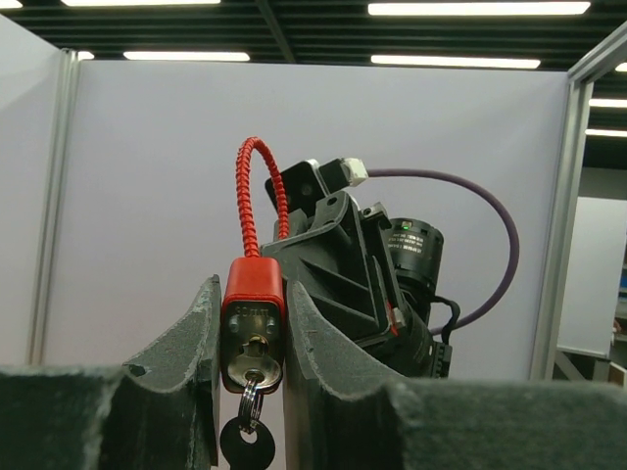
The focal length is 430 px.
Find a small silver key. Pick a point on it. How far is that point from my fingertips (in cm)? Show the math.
Where the fingertips would meet: pixel (257, 288), depth: about 14.9 cm
Small silver key: pixel (252, 364), depth: about 11.5 cm
Ahead = object depth - fingertip depth = 11.5 - 14.9 = -3.4 cm
Right of the fingertips: about -0.1 cm
Down from the fingertips: about 1.7 cm
Straight-line distance = sqrt(ahead^2 + right^2 + down^2) = sqrt((-3.4)^2 + (-0.1)^2 + 1.7^2) = 3.8 cm
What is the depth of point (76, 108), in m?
0.959
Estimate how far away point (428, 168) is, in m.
0.779
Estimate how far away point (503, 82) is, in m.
0.747
